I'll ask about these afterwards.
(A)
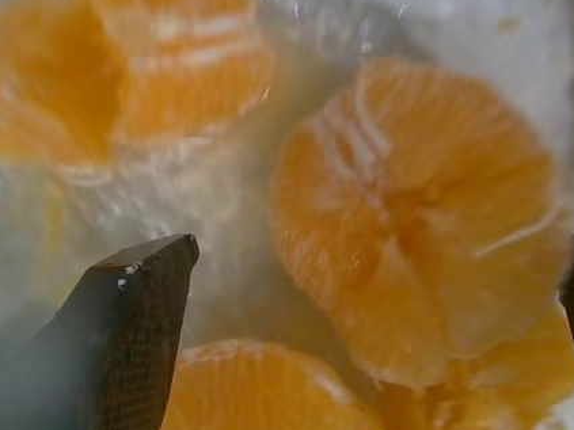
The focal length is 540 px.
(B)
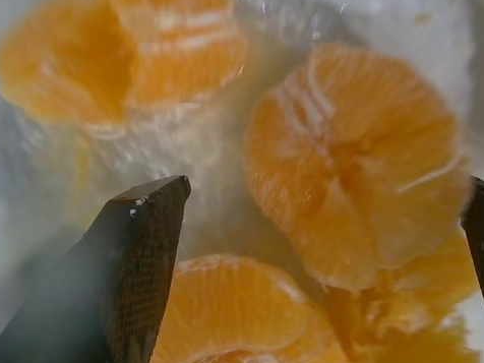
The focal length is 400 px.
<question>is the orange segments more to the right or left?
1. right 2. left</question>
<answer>1</answer>
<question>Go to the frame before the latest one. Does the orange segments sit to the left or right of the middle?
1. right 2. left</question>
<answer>1</answer>
